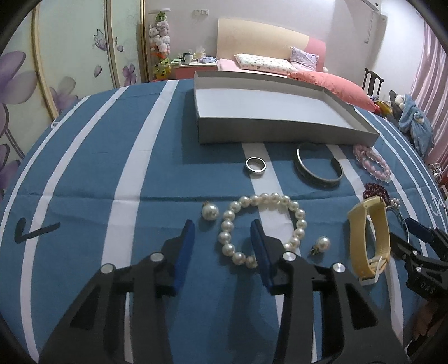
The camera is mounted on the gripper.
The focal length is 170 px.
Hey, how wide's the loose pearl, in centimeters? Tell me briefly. The loose pearl measures 1.3 centimetres across.
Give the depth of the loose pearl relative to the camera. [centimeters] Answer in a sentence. Judging by eye, the loose pearl is 12.9 centimetres from the camera.
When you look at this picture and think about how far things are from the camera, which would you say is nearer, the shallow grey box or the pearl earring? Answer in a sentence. Looking at the shallow grey box and the pearl earring, what sits nearer the lens is the pearl earring.
